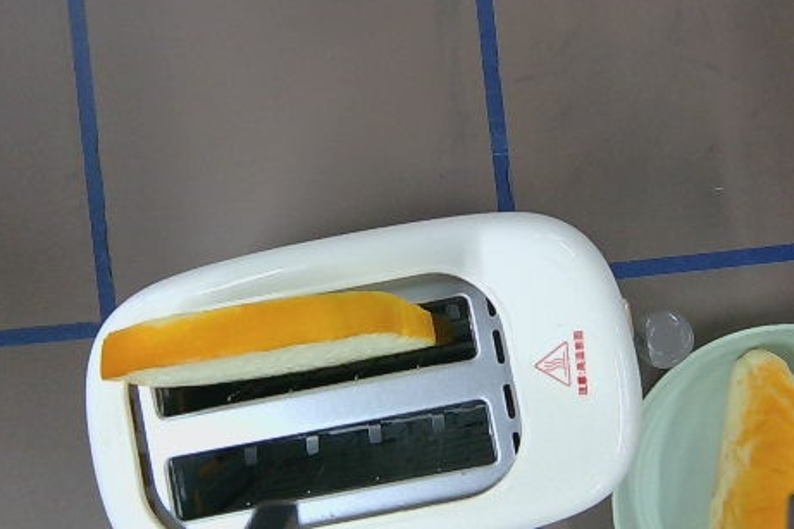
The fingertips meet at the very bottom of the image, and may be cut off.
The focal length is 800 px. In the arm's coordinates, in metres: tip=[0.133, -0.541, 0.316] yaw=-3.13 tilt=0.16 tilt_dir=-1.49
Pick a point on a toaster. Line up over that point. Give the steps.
Toaster: at (488, 433)
Spot straight below the gripper: (515, 392)
Offset right in the image ~ -0.011 m
Offset up in the image ~ -0.021 m
Image right, in the arm's axes = (cos(yaw), sin(yaw)) = (cos(-3.13), sin(-3.13)) = (-1.000, -0.012)
Image up, in the arm's axes = (-sin(yaw), cos(yaw)) = (0.012, -1.000)
Move = offset right * image right + offset up * image up = -0.011 * (-1.000, -0.012) + (-0.021) * (0.012, -1.000) = (0.011, 0.021) m
Target = tip + move = (0.133, -0.541) + (0.011, 0.021) = (0.144, -0.520) m
Distance to move = sqrt(0.011**2 + 0.021**2) = 0.024 m
Lined up before the move (within 0.02 m)? 0.024 >= 0.02, so no
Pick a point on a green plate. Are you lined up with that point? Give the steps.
Green plate: at (660, 502)
Spot straight below the gripper: (515, 392)
Offset right in the image ~ 0.089 m
Offset up in the image ~ -0.092 m
Image right, in the arm's axes = (cos(yaw), sin(yaw)) = (cos(-3.13), sin(-3.13)) = (-1.000, -0.012)
Image up, in the arm's axes = (-sin(yaw), cos(yaw)) = (0.012, -1.000)
Move = offset right * image right + offset up * image up = 0.089 * (-1.000, -0.012) + (-0.092) * (0.012, -1.000) = (-0.090, 0.091) m
Target = tip + move = (0.133, -0.541) + (-0.090, 0.091) = (0.043, -0.450) m
Distance to move = sqrt((-0.090)**2 + 0.091**2) = 0.128 m
Lined up (within 0.02 m)? 0.128 >= 0.02, so no
